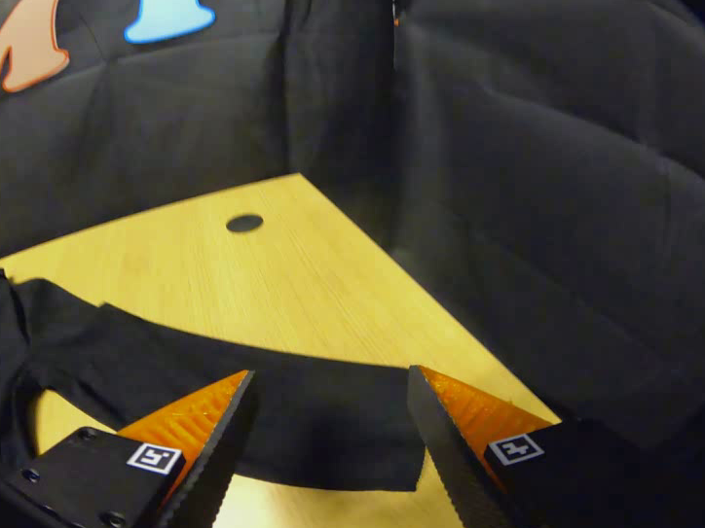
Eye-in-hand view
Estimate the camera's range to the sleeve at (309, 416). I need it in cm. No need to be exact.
21 centimetres.
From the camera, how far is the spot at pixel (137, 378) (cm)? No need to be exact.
21 centimetres.
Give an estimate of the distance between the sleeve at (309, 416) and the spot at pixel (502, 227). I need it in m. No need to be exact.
0.61 metres.
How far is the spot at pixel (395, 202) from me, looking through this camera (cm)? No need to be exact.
89 centimetres.
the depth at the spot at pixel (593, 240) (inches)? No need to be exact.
19 inches.
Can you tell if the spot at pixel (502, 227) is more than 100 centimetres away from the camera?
Nope.
